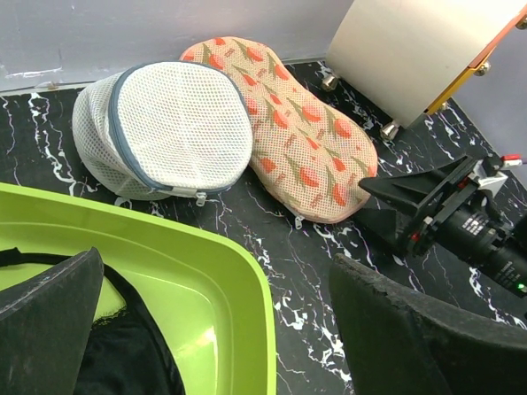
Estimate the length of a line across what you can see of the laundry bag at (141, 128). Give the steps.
Actual size ~ 19.3 cm
Edge pixels: (74, 123), (252, 138)
Size in the image = sqrt((252 - 74)**2 + (138 - 123)**2) = 179 px
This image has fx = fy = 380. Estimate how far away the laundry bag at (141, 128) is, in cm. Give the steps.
Depth = focal length * actual size / size in the image = 380 * 19.3 / 179 = 41.0 cm
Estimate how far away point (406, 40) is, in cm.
48.2
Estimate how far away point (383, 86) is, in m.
0.54
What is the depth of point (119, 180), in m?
0.40
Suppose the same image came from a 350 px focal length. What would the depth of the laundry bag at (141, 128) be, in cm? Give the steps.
Depth = focal length * actual size / size in the image = 350 * 19.3 / 179 = 37.7 cm
